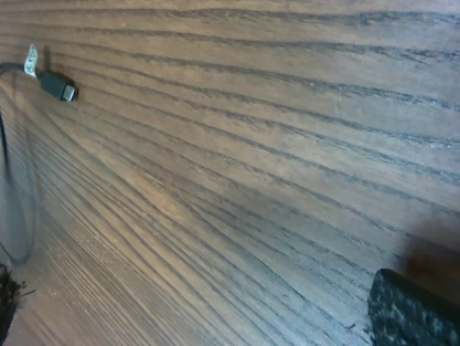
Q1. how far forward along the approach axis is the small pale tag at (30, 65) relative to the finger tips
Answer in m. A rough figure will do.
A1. Something like 0.16 metres.

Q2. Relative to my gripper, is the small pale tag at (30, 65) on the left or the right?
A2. Left, judging by the image.

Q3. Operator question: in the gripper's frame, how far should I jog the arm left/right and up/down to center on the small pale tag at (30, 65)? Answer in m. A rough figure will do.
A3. Move the gripper 0.11 metres left and 0.03 metres up.

